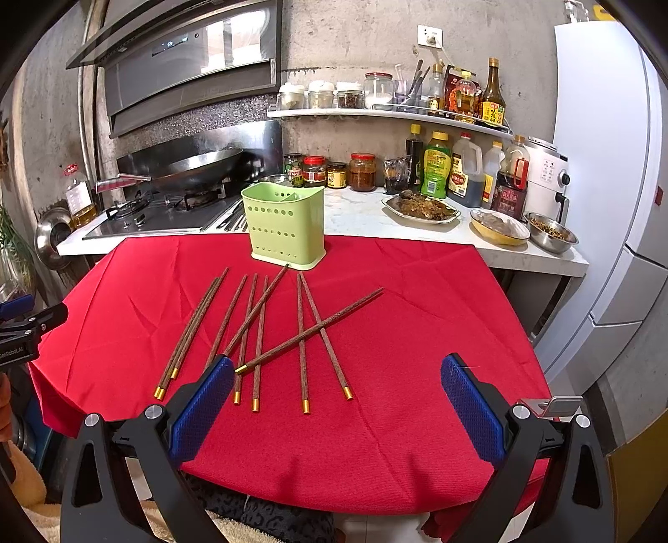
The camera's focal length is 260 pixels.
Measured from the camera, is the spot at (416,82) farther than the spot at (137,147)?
no
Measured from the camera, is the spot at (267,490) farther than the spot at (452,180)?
no
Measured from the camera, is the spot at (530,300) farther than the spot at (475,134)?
yes
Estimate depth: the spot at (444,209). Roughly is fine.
Looks like 68 centimetres.
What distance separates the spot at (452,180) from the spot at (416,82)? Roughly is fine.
They're about 37 centimetres apart.
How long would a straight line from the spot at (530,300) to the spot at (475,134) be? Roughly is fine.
~66 centimetres
